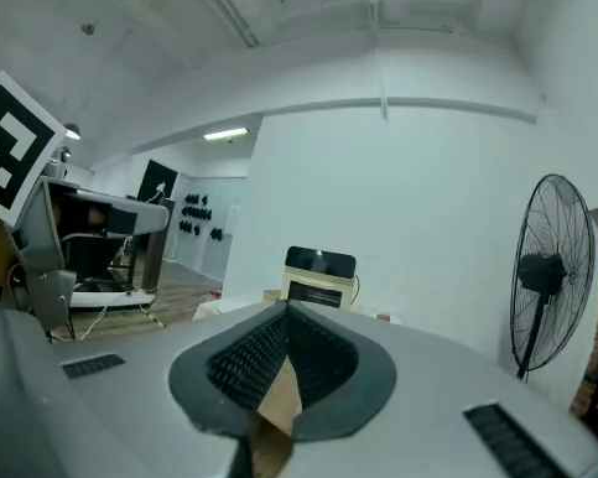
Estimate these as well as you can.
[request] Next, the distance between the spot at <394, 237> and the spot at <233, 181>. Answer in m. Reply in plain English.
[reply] Best guess: 3.60 meters.
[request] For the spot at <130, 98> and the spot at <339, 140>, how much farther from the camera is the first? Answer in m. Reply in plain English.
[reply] It's 1.30 meters deeper.
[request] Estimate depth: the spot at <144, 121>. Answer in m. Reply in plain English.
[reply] 2.28 meters.
